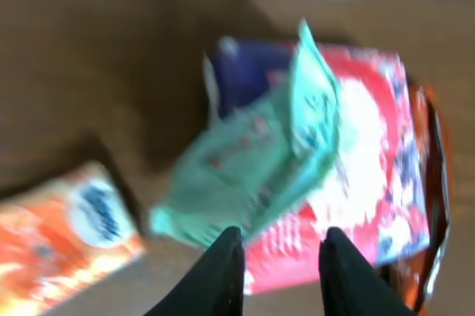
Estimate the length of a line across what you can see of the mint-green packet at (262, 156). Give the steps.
Physical size ≈ 9.2 cm
Opposite edges: (185, 243), (334, 77)
Size in pixels = √((334 − 185)² + (243 − 77)²) = 223 px
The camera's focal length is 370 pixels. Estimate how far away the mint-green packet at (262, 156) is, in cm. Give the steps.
Depth = focal length × physical size / size in pixels = 370 × 9.2 / 223 = 15.3 cm
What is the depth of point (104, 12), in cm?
22.1
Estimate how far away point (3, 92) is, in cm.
19.5
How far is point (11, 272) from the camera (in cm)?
15.9
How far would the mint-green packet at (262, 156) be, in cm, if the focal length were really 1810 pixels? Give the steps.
Depth = focal length × physical size / size in pixels = 1810 × 9.2 / 223 = 74.7 cm
